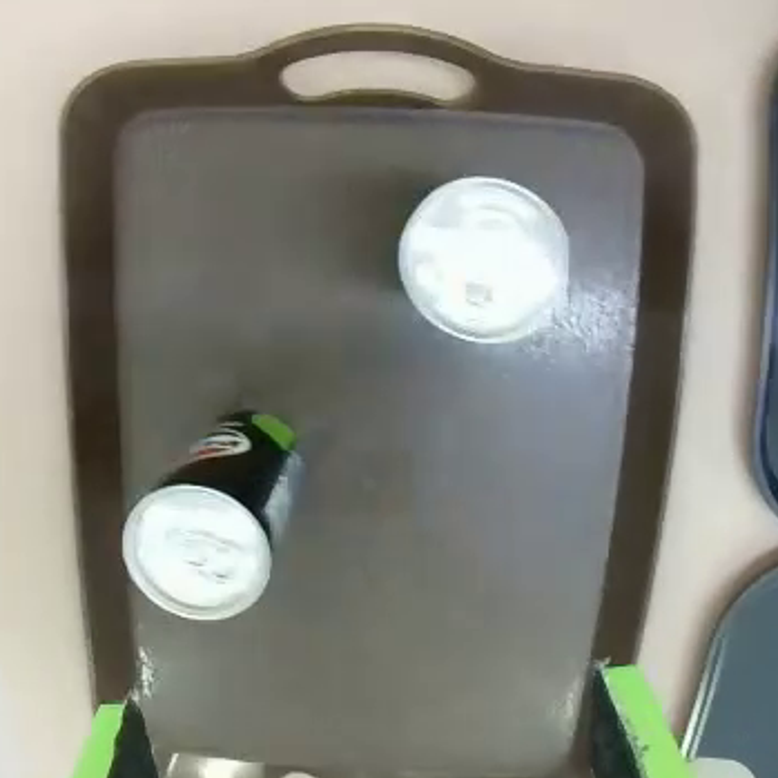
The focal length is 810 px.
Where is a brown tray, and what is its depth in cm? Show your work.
Location: (467, 551)
Endpoints: (72, 435), (669, 435)
Apparent span = 669 - 72 = 597 px
Real span ≈ 28.4 cm
Distance = focal length × real span / apparent span = 810 × 28.4 / 597 = 38.5 cm
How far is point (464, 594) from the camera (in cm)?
40.3
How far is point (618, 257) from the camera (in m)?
0.35
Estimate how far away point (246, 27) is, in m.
0.34
